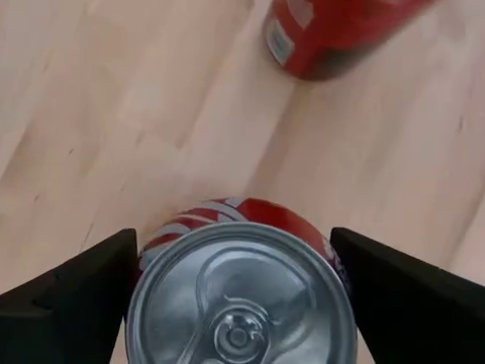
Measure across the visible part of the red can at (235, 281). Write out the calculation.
Actual span ≈ 4.9 cm
Edges: (138, 281), (344, 281)
Apparent span = 344 − 138 = 206 px
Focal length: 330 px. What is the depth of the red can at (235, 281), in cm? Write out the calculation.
Distance from the camera = focal length × actual span / apparent span = 330 × 4.9 / 206 = 7.8 cm
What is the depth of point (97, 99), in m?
0.196
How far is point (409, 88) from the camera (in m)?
0.203
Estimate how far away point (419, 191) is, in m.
0.202
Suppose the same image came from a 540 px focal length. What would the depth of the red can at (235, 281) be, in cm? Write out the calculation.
Distance from the camera = focal length × actual span / apparent span = 540 × 4.9 / 206 = 12.8 cm
